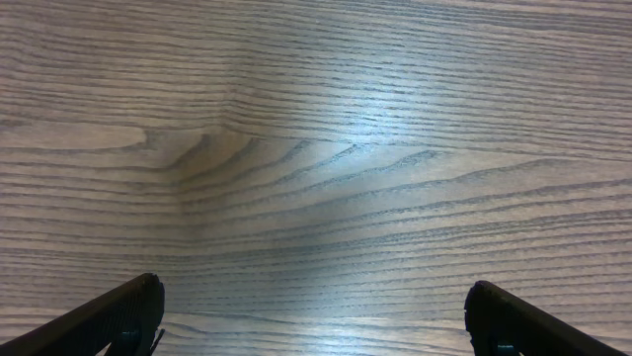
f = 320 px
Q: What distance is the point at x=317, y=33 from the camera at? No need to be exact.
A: 20cm
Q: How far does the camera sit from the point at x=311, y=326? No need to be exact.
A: 22cm
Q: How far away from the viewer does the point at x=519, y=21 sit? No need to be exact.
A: 20cm
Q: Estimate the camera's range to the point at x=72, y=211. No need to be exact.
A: 20cm
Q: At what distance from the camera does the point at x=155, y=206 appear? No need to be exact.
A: 21cm
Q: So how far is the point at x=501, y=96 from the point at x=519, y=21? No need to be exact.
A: 5cm
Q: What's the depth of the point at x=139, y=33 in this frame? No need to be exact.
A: 19cm
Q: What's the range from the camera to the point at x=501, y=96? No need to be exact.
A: 21cm
